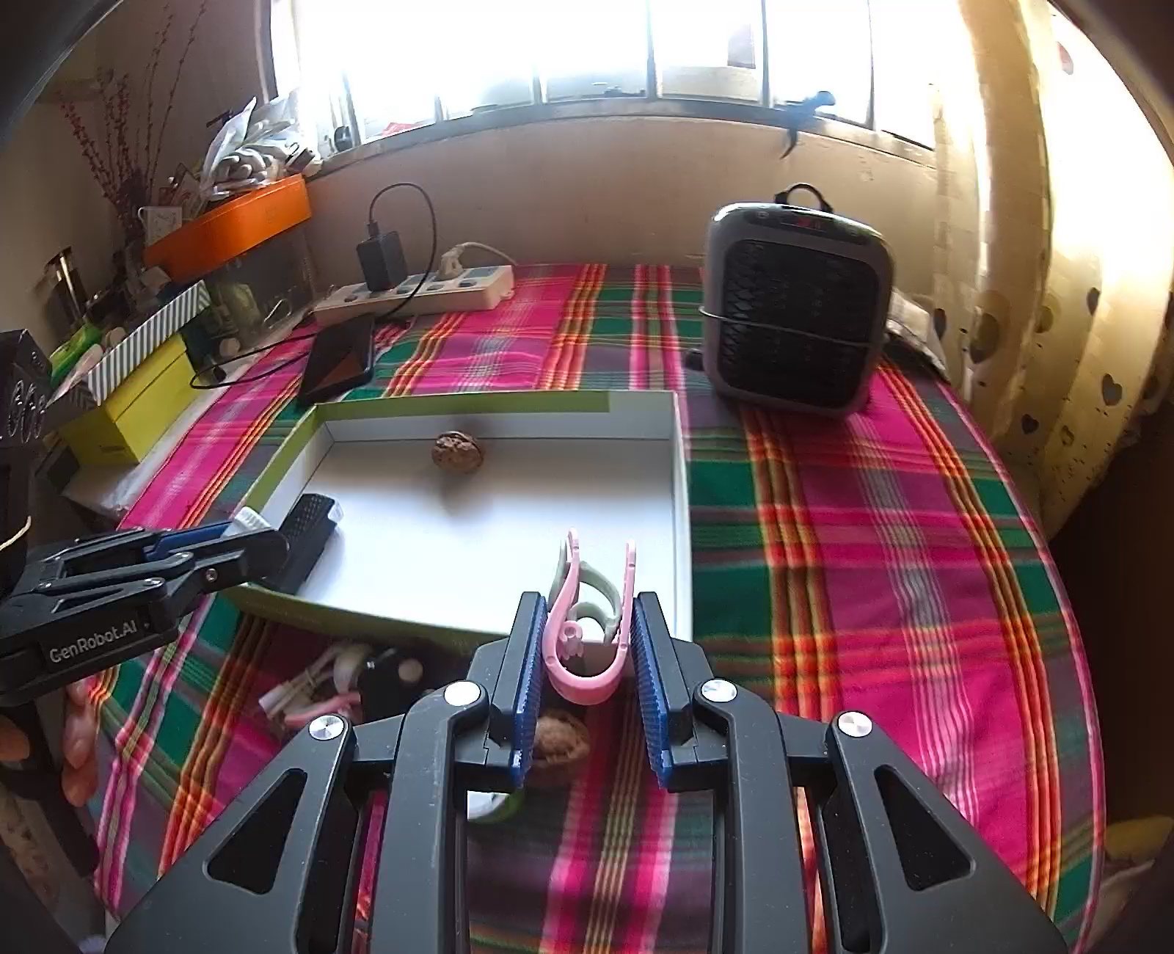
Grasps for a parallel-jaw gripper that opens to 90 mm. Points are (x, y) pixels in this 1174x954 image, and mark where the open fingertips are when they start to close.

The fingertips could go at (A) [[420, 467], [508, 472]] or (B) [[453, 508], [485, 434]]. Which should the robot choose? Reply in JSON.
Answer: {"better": "A", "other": "blocked"}

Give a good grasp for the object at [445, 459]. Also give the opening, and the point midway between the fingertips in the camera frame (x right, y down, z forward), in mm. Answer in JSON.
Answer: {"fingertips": [[425, 477], [502, 457]], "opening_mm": 47, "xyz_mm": [-70, -15, 256]}

